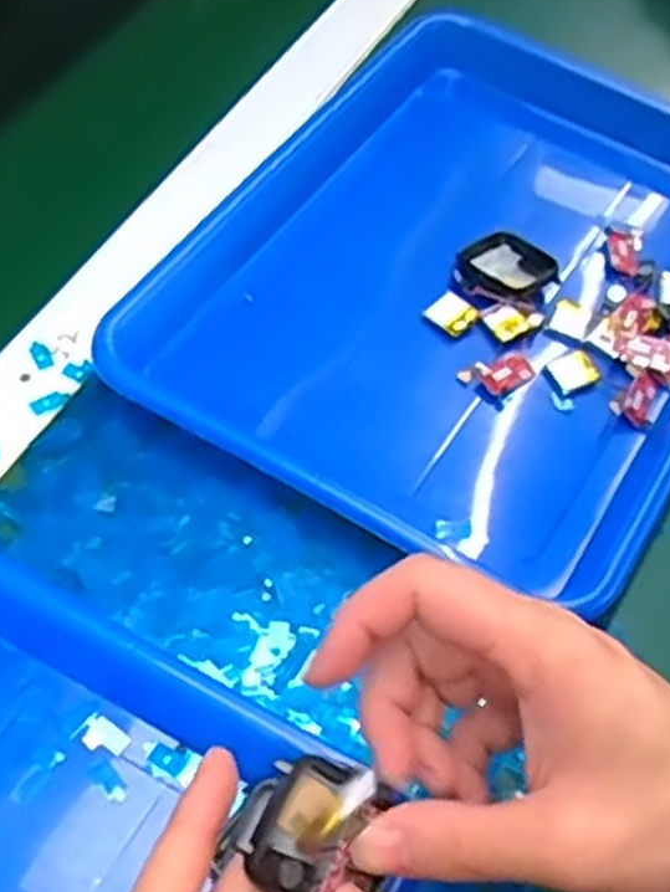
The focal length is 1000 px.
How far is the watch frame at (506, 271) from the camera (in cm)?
50.1
